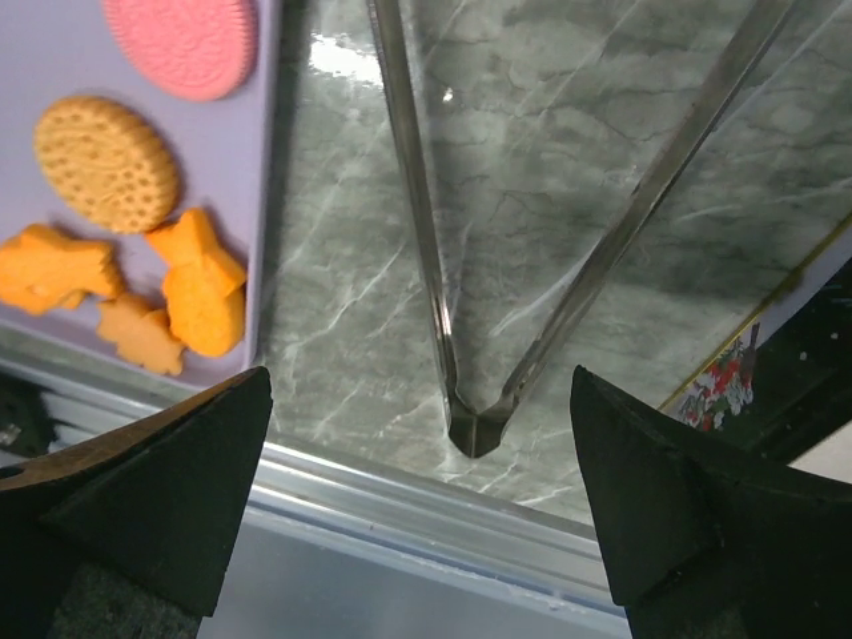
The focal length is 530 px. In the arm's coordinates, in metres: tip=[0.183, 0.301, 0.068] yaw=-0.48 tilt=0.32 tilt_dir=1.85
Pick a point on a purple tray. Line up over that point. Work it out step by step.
Purple tray: at (60, 52)
Spot straight below the gripper: (456, 278)
Error right in the image ~ -0.128 m
Error up in the image ~ 0.073 m
Image right, in the arm's axes = (cos(yaw), sin(yaw)) = (cos(-0.48), sin(-0.48)) = (0.887, -0.462)
Image up, in the arm's axes = (-sin(yaw), cos(yaw)) = (0.462, 0.887)
Move = error right * image right + error up * image up = -0.128 * (0.887, -0.462) + 0.073 * (0.462, 0.887) = (-0.080, 0.124) m
New position = tip + move = (0.183, 0.301) + (-0.080, 0.124) = (0.103, 0.425) m
Length of the move = sqrt((-0.080)**2 + 0.124**2) = 0.148 m
Lined up already (within 0.02 m)? 0.148 >= 0.02, so no
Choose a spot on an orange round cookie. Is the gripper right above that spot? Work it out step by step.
Orange round cookie: at (104, 160)
Spot straight below the gripper: (456, 278)
Error right in the image ~ -0.117 m
Error up in the image ~ 0.043 m
Image right, in the arm's axes = (cos(yaw), sin(yaw)) = (cos(-0.48), sin(-0.48)) = (0.887, -0.462)
Image up, in the arm's axes = (-sin(yaw), cos(yaw)) = (0.462, 0.887)
Move = error right * image right + error up * image up = -0.117 * (0.887, -0.462) + 0.043 * (0.462, 0.887) = (-0.084, 0.092) m
New position = tip + move = (0.183, 0.301) + (-0.084, 0.092) = (0.099, 0.393) m
Length of the move = sqrt((-0.084)**2 + 0.092**2) = 0.125 m
Lined up (within 0.02 m)? 0.125 >= 0.02, so no
